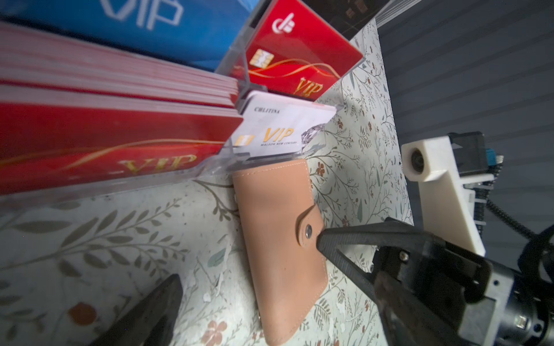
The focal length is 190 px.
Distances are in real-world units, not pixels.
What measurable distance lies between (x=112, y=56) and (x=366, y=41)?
0.520 metres

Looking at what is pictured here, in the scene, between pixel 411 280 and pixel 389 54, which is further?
pixel 389 54

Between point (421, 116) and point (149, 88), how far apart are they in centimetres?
65.3

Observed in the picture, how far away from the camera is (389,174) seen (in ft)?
1.359

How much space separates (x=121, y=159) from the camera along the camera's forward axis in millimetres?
69

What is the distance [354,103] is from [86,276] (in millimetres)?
355

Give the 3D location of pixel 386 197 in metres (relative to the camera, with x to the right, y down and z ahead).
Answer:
(0.210, 0.043, 0.374)

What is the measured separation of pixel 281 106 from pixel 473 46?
63.0 cm

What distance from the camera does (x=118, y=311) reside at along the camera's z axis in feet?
0.273

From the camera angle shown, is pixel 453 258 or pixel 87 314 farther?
pixel 453 258

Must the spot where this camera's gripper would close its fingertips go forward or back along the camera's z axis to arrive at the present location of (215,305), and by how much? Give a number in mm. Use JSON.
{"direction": "forward", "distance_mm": 19}

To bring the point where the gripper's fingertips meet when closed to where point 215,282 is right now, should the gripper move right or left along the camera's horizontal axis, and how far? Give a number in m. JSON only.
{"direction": "left", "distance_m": 0.036}

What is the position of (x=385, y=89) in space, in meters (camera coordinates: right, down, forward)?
(0.284, -0.205, 0.509)

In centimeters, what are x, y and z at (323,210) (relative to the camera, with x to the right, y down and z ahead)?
(5.0, 3.7, 21.0)

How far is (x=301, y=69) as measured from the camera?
11.6cm

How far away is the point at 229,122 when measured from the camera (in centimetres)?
7.6

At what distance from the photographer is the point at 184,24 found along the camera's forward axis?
66mm

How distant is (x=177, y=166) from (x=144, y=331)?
61 millimetres

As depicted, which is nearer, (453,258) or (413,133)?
(453,258)

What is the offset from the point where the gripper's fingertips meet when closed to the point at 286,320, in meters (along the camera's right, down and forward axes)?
(0.006, 0.037, 0.030)

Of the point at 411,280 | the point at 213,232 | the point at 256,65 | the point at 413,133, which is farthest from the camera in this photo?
the point at 413,133

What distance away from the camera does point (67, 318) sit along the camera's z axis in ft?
0.240

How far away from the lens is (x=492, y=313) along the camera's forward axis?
113 mm

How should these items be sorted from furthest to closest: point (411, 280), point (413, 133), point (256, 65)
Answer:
point (413, 133), point (411, 280), point (256, 65)

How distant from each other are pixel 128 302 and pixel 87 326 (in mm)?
13

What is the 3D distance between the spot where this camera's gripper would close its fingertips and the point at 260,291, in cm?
3.4

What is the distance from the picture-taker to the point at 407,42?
0.544 metres
